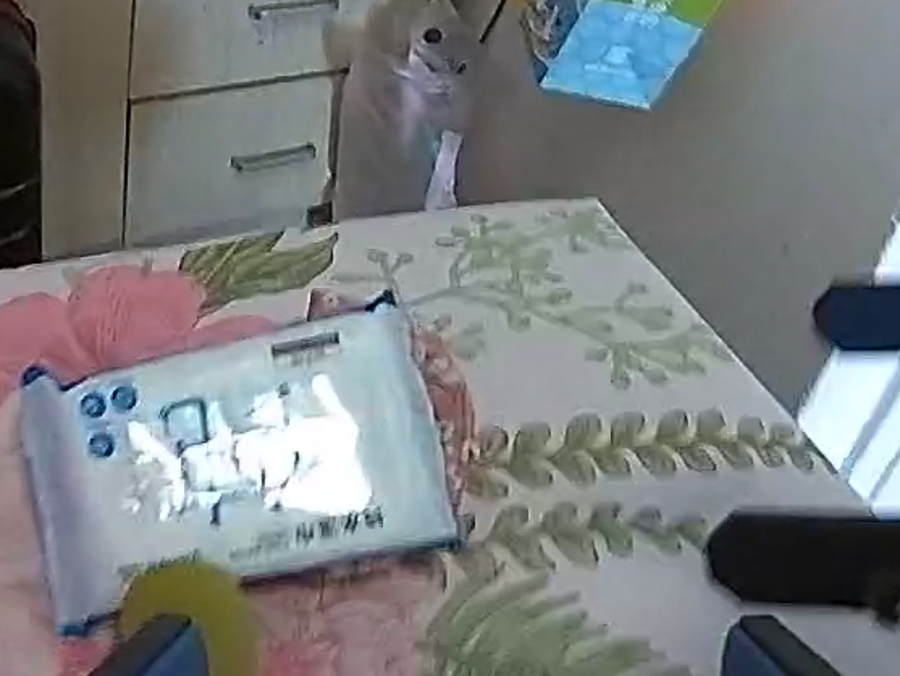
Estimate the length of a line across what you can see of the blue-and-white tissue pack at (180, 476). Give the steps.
True size ≈ 12.6 cm
Edges: (36, 511), (433, 417)
Size in the image = √((433 − 36)² + (511 − 417)²) = 408 px
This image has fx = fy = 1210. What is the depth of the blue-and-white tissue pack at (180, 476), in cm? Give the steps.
Distance from the camera = focal length × true size / size in the image = 1210 × 12.6 / 408 = 37.4 cm
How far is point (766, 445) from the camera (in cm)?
49.1
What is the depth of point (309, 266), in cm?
51.0
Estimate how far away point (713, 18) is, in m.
0.915
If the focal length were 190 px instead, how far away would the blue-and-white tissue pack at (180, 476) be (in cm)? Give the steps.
Distance from the camera = focal length × true size / size in the image = 190 × 12.6 / 408 = 5.9 cm
